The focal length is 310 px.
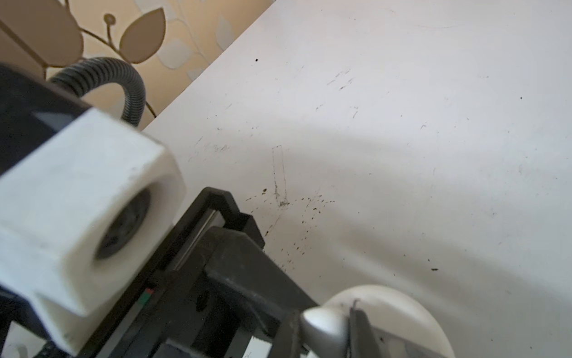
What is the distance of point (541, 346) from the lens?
0.551 feet

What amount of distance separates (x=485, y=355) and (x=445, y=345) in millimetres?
121

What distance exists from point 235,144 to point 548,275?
338 millimetres

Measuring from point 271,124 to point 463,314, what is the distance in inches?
11.34

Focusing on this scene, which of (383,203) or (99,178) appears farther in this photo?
(383,203)

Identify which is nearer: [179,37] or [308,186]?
[308,186]

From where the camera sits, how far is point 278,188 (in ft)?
1.077

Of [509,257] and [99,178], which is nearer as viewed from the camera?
[99,178]

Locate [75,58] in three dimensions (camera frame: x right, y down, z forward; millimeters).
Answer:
(-324, -178, 505)

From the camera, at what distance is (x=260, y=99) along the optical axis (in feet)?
1.467

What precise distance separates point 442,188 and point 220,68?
0.447 m

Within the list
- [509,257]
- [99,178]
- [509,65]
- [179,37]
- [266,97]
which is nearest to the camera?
[99,178]

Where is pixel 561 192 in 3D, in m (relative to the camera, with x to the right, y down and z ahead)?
(0.203, 0.010, 0.204)

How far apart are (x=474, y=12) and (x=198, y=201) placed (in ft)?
1.364

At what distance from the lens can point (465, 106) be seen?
0.934 ft

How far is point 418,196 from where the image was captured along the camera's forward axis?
25.3 centimetres

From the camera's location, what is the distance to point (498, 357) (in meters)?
0.175

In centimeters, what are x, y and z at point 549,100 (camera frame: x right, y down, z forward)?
(24.0, -6.6, 24.8)

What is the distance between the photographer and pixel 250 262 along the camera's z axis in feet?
0.420

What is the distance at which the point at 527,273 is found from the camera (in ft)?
0.619

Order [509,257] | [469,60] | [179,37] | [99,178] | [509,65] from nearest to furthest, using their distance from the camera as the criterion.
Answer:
[99,178], [509,257], [509,65], [469,60], [179,37]

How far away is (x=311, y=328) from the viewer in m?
0.098

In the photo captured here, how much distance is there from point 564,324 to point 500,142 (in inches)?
5.41
